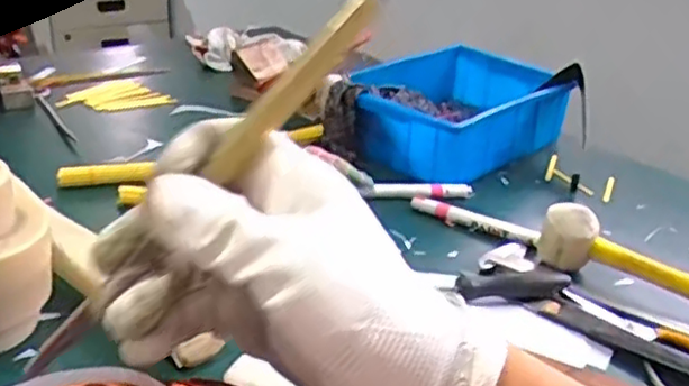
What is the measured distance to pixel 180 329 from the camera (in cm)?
26.7

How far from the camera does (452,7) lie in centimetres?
196.8

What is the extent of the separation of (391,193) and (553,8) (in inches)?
46.94

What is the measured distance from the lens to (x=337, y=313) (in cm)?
23.4

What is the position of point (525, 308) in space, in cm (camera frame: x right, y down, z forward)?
(15.6, 9.9, 62.3)

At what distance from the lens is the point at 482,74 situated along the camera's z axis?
106.7 cm

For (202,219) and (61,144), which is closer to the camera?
(202,219)

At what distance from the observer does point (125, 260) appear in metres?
0.253

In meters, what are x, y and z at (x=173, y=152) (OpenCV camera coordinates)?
(-0.059, -0.014, 0.260)

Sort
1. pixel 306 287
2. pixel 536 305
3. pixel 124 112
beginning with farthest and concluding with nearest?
pixel 124 112 → pixel 536 305 → pixel 306 287

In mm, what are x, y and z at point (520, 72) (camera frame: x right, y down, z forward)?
(250, -171, 1037)

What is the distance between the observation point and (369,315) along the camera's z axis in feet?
0.781

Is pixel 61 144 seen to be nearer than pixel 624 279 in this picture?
No

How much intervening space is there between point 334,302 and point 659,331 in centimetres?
44.9

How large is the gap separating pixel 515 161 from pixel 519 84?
196mm

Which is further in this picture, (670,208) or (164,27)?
(164,27)

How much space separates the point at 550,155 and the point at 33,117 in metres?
0.661

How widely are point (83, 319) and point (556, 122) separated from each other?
32.13 inches

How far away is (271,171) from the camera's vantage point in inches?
10.52

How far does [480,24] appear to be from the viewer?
6.451 feet

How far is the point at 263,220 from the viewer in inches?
9.70

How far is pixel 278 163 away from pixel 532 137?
0.733m

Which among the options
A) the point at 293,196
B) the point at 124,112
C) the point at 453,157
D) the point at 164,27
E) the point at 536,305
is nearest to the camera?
the point at 293,196
